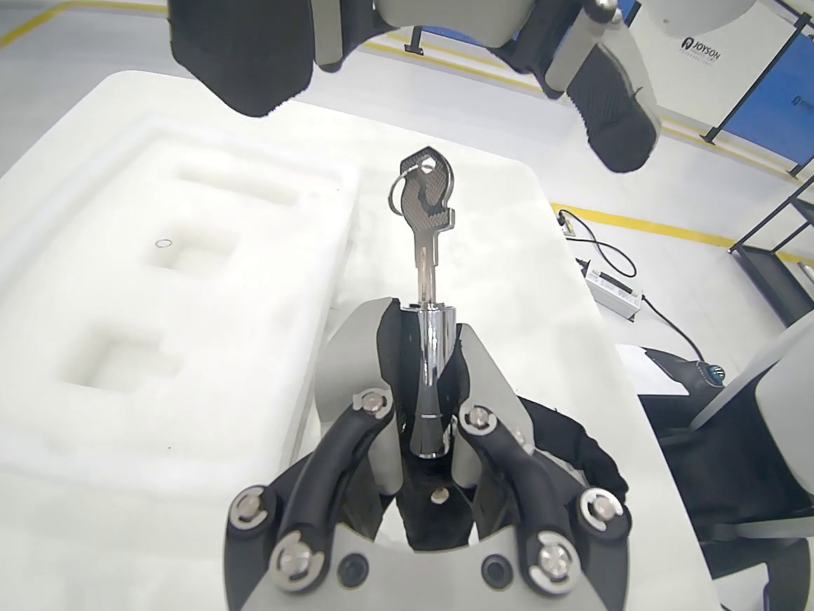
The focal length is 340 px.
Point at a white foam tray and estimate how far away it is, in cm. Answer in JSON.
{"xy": [166, 293], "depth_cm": 20.9}
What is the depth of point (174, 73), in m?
1.483
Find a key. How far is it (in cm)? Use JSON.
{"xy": [428, 182], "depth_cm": 11.7}
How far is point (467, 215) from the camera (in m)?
0.417
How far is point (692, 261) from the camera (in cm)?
173.9
